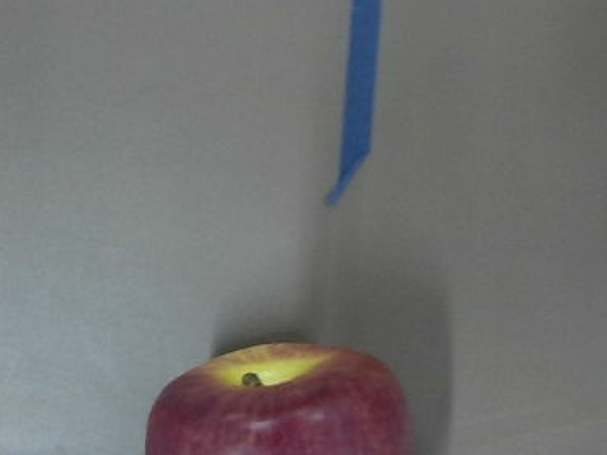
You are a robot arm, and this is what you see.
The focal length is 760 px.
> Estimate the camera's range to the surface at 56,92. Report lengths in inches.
Somewhere near 9.8 inches.
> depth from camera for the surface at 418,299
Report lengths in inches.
It's about 10.0 inches away.
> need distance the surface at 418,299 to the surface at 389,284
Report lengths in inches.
~0.4 inches
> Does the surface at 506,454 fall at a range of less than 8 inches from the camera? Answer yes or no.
No
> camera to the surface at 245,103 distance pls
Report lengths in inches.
It's 9.9 inches away.
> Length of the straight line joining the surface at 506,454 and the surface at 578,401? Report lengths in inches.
My estimate is 1.2 inches.
